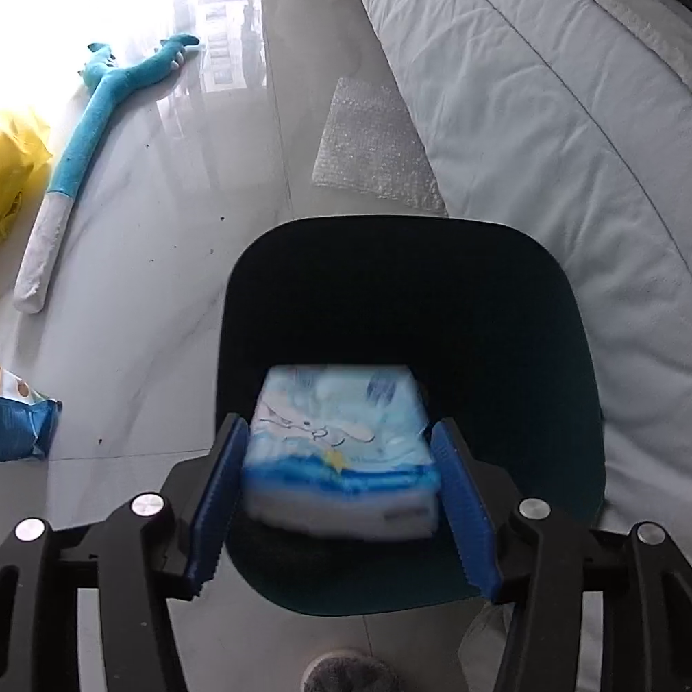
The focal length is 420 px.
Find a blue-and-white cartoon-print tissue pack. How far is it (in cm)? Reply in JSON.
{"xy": [342, 447], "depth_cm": 10.7}
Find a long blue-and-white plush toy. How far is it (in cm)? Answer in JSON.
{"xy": [96, 139], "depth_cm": 58.7}
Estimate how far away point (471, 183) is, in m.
0.333
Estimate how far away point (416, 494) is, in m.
0.098
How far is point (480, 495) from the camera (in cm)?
8.0
